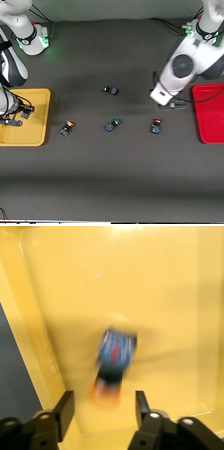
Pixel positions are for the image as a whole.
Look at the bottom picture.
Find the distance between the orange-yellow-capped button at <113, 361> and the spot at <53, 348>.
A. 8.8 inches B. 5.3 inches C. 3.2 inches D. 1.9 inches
C

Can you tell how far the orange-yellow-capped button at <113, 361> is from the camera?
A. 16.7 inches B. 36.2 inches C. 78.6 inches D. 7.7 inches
D

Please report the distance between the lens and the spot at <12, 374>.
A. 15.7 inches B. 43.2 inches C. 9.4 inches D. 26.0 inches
C

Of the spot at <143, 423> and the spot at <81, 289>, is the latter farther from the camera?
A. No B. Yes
B

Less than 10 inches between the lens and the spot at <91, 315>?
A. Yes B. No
A

